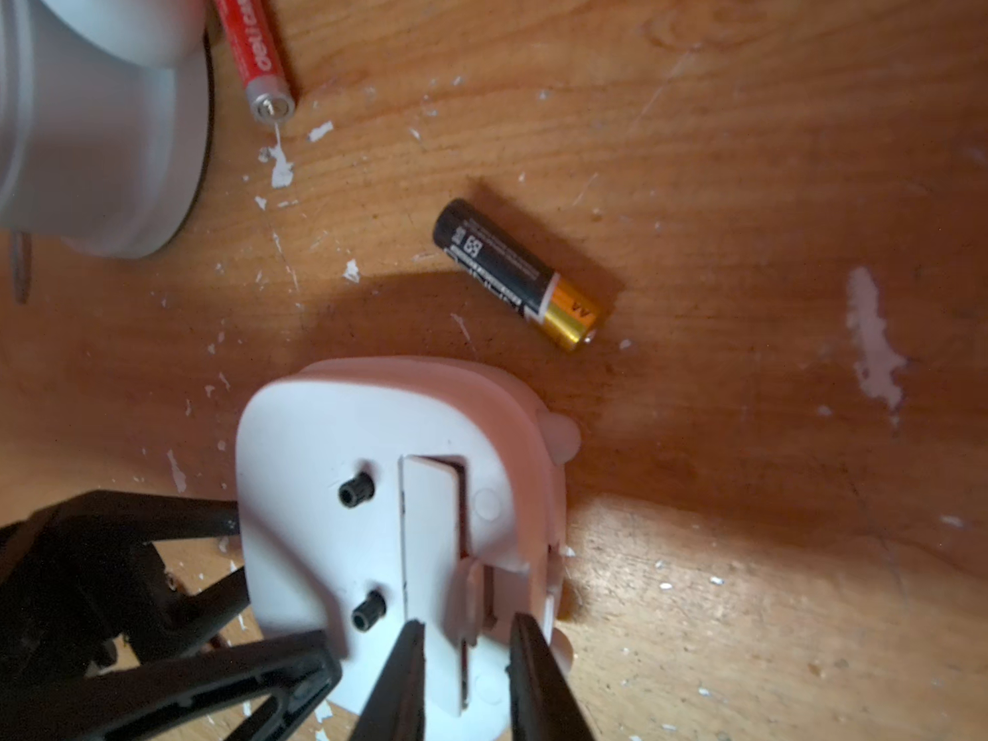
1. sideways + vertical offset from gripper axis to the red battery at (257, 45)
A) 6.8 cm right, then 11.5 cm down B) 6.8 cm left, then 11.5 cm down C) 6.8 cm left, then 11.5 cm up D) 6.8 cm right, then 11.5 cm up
C) 6.8 cm left, then 11.5 cm up
